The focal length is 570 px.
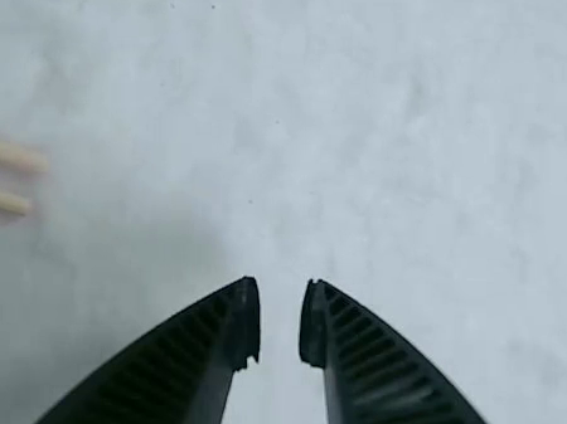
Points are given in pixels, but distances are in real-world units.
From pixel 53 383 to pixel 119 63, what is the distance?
7.9 cm

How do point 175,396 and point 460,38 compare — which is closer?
point 175,396

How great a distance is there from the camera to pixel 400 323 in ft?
0.522

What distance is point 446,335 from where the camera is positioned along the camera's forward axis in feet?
0.535

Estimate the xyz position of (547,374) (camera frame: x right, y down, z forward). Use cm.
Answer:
(7.9, 4.9, 17.2)

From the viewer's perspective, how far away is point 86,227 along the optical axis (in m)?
0.136

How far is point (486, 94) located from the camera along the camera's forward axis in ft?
0.605

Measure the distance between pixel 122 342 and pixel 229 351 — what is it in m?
0.034

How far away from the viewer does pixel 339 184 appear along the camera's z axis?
0.161m

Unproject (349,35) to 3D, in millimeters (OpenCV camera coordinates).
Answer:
(20, -53, 171)

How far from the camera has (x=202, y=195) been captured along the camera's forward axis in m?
0.147

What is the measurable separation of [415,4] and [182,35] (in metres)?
0.078

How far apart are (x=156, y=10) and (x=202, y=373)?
0.100 m

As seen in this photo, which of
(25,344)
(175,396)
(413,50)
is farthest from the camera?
(413,50)

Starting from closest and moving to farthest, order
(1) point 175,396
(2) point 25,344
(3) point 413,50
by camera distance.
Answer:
(1) point 175,396
(2) point 25,344
(3) point 413,50

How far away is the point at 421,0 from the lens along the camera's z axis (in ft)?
0.599

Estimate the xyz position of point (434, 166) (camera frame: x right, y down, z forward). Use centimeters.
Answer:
(4.6, -1.4, 17.3)

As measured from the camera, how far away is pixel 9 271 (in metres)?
0.129

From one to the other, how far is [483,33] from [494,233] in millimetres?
68

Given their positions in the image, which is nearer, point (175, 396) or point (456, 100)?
point (175, 396)

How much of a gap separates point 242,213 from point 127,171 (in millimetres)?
31

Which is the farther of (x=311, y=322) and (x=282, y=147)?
(x=282, y=147)

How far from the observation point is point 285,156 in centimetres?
15.7
